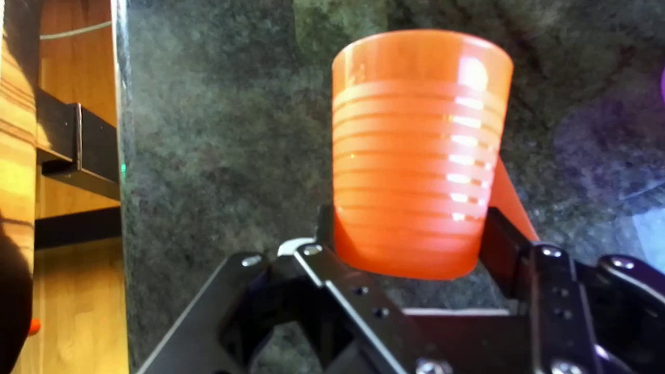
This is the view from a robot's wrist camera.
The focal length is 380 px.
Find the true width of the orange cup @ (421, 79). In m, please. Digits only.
0.061
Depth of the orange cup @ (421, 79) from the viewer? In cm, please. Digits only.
12.2
